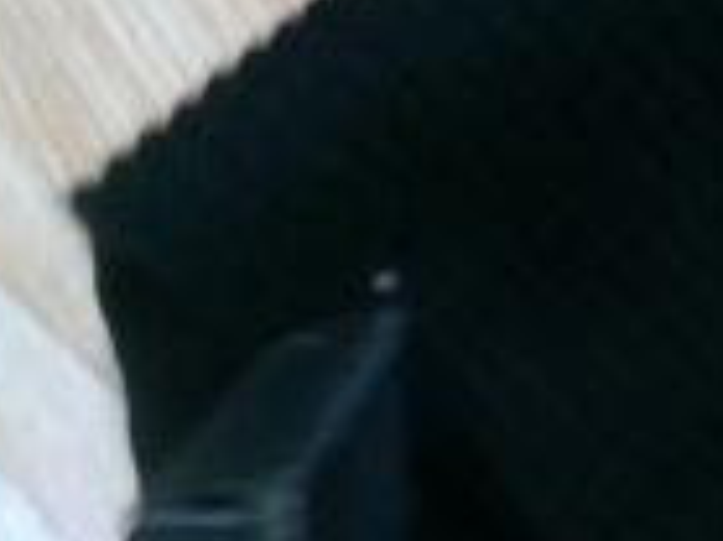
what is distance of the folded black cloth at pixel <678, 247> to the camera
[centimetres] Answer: About 8.8 centimetres.
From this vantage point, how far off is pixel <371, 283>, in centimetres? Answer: About 9.4 centimetres.
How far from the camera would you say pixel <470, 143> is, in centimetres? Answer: About 9.3 centimetres.
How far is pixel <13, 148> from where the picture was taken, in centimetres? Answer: About 14.0 centimetres.
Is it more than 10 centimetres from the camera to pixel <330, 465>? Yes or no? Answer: No.
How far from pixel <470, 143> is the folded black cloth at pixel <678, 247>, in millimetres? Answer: About 19 millimetres.
